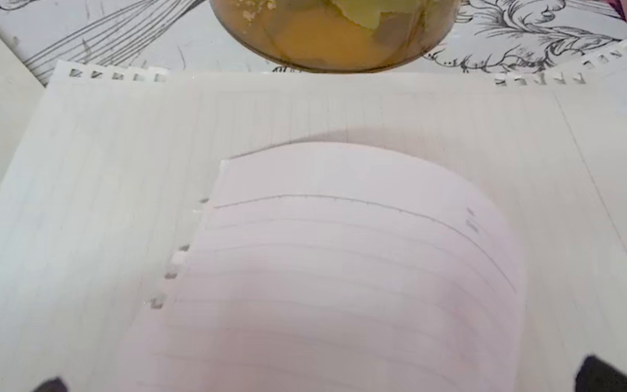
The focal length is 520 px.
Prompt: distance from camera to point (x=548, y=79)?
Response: 25.7 cm, roughly.

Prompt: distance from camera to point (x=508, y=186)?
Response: 22.2 cm, roughly.

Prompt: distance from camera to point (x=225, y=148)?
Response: 22.7 cm, roughly.

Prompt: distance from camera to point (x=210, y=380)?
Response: 18.0 cm, roughly.

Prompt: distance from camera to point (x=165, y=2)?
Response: 27.8 cm, roughly.

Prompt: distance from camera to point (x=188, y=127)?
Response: 23.3 cm, roughly.

